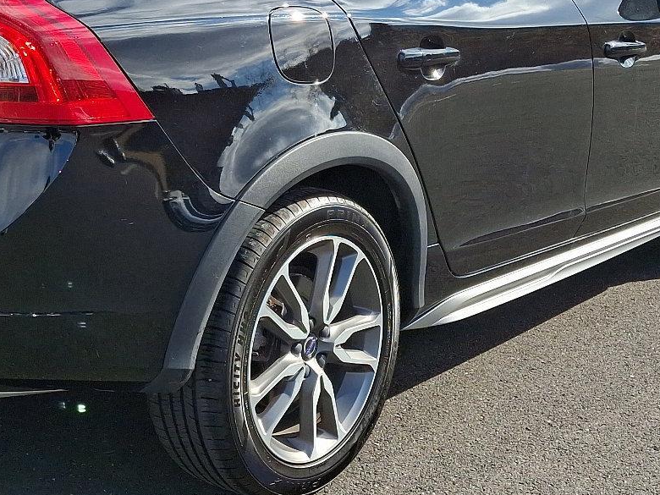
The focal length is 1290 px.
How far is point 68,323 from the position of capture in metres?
2.82

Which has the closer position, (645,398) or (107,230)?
(107,230)

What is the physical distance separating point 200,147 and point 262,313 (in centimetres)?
50

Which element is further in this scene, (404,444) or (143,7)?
(404,444)

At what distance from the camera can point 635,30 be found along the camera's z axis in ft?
14.7

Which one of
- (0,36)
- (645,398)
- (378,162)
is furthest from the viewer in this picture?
(645,398)

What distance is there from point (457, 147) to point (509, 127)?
268mm

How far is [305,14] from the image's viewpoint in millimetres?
3206

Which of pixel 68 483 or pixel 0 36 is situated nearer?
pixel 0 36

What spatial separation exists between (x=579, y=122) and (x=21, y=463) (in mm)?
2033

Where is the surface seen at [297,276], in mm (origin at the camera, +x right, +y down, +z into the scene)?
(-85, 73, 3352)

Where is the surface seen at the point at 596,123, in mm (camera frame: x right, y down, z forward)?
(865, -405, 4307)

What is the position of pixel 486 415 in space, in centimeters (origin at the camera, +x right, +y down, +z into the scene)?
(46, 50, 396)

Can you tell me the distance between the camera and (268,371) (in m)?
3.27

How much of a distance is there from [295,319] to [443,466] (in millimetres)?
624

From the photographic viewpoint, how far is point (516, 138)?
393cm

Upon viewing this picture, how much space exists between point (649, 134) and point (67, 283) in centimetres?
253

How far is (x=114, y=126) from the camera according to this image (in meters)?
2.76

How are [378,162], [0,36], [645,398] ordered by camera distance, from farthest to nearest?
[645,398] > [378,162] > [0,36]

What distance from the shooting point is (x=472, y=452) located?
12.2 feet

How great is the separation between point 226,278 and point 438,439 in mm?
1029

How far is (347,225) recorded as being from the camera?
11.0ft

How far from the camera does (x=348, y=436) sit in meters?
3.49
